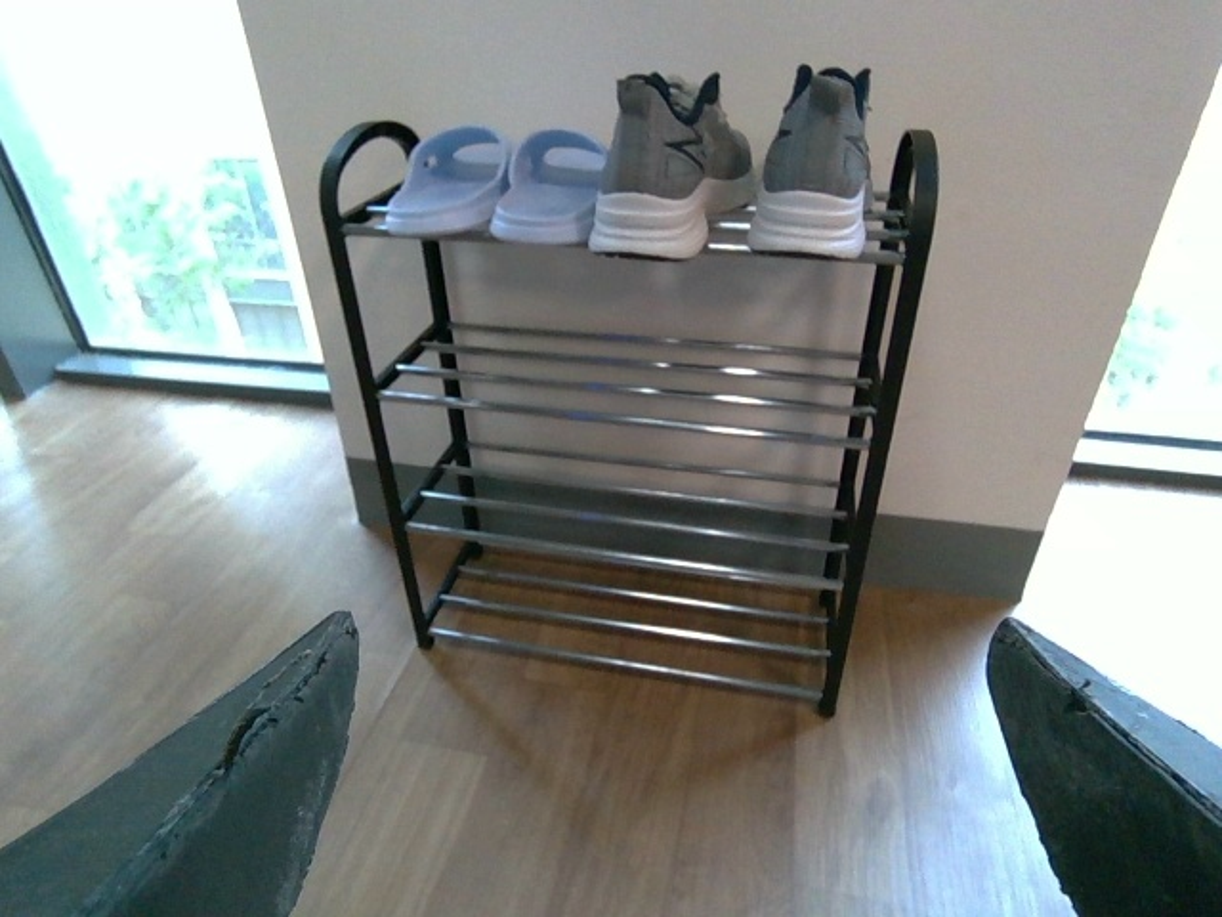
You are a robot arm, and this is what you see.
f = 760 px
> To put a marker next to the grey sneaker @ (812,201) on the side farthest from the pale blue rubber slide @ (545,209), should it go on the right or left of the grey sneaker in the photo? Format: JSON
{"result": "right"}
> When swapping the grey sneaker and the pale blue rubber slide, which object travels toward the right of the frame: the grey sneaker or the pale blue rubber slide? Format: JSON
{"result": "the pale blue rubber slide"}
